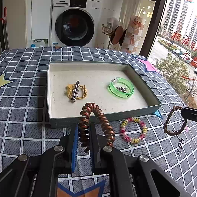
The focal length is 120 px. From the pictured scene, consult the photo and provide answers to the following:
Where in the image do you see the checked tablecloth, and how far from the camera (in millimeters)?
(7, 118), 197 millimeters

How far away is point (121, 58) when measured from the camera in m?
0.535

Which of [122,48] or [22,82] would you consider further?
[122,48]

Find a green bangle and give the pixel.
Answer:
[121,88]

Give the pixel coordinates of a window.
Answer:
[196,42]

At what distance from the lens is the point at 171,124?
0.982 ft

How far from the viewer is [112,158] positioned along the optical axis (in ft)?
0.222

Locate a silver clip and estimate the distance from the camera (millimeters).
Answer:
(76, 90), 287 millimeters

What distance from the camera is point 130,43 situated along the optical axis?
1107 mm

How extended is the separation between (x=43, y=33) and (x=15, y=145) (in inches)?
57.99

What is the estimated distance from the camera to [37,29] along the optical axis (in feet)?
3.669

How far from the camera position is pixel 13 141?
169 mm

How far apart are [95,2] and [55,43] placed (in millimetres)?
745

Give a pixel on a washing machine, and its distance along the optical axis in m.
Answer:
(76,23), 1.124 m

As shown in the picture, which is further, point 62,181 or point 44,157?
point 62,181

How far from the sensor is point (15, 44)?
859mm

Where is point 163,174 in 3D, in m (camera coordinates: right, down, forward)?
(0.040, 0.044, 0.050)

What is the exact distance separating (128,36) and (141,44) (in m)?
0.274

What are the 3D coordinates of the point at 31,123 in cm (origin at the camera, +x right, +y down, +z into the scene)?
(-13.7, 5.4, 20.9)

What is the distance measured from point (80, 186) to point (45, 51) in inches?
19.74

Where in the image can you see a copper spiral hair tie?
[99,117]

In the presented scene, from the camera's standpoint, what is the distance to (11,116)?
8.02 inches

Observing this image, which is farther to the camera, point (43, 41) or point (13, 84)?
point (43, 41)
